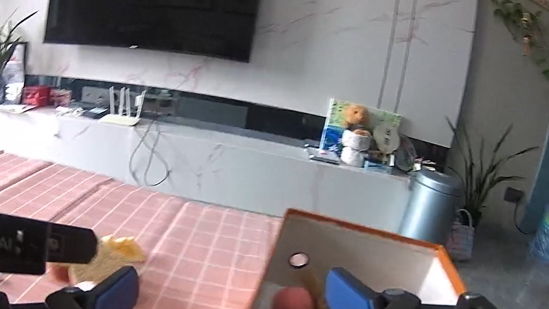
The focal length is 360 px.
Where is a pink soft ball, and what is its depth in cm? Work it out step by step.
Position in the image: (293, 303)
Edge pixels: (271, 307), (314, 301)
Apparent size = √((314 − 271)² + (307 − 301)²) = 43 px
Physical size ≈ 4.8 cm
Distance from the camera = focal length × physical size ÷ apparent size = 360 × 4.8 ÷ 43 = 40.2 cm
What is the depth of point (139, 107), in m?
1.79
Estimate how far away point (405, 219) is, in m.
1.51
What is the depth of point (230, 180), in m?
1.68
